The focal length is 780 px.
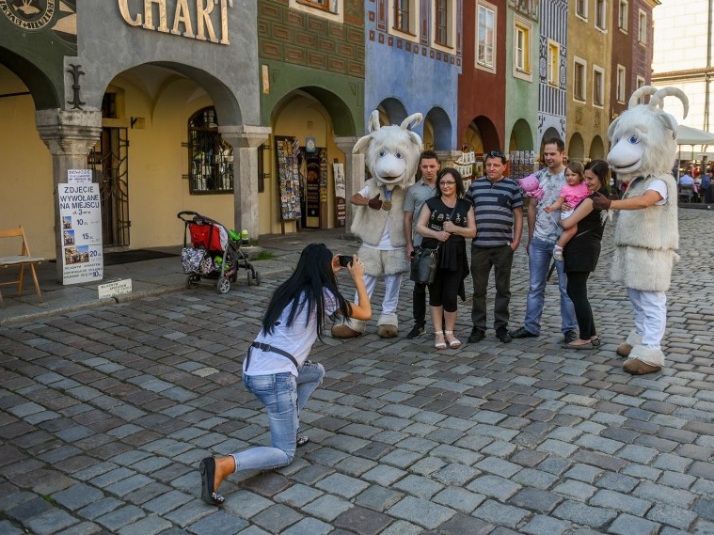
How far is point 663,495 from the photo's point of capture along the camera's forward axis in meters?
3.94

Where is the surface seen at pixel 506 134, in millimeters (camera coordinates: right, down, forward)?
(4384, -3887, 22776)

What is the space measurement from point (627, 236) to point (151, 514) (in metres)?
4.28

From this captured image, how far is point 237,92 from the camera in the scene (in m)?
12.9

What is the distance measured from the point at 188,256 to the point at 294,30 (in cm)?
589

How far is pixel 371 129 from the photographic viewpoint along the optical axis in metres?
8.25

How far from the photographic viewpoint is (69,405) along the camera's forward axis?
564 centimetres

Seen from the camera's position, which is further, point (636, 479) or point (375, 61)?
point (375, 61)

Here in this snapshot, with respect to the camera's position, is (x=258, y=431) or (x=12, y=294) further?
(x=12, y=294)

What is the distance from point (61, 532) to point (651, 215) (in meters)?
4.78

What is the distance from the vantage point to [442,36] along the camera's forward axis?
63.1 feet

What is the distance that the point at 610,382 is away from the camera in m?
5.95

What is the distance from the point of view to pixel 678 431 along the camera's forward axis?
16.0ft

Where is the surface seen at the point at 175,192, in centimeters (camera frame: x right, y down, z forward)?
(-357, -148, 1540)

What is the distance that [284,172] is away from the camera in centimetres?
1807

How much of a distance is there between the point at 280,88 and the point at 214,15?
1933 mm

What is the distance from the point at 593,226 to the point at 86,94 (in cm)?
683

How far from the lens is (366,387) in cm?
593

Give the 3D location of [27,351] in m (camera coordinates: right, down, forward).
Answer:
(-2.96, 0.75, 7.08)

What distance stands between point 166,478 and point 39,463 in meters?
0.85

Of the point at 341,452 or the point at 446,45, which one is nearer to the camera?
the point at 341,452

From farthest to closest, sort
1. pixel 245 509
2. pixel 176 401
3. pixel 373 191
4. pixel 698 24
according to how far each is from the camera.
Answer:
pixel 698 24
pixel 373 191
pixel 176 401
pixel 245 509

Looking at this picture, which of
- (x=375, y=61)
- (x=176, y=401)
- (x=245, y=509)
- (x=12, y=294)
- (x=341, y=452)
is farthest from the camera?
(x=375, y=61)
